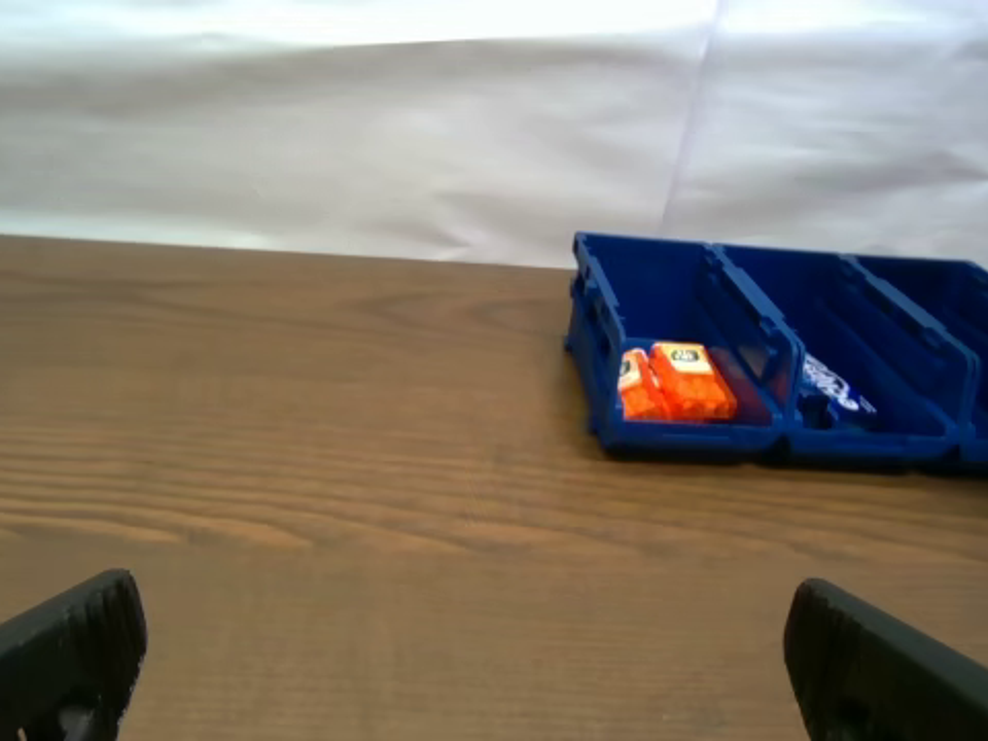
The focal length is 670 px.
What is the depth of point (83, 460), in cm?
35.5
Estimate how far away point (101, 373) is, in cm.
42.4
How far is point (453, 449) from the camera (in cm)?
38.8
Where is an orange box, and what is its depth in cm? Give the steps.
Location: (700, 400)
Edges: (664, 391), (716, 372)
Size in pixels = √((716 - 664)² + (391 - 372)²) = 55 px
Real size ≈ 3.4 cm
Distance from the camera = focal length × real size / size in pixels = 670 × 3.4 / 55 = 41.4 cm
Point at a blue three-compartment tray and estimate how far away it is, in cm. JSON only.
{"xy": [943, 381], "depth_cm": 37.7}
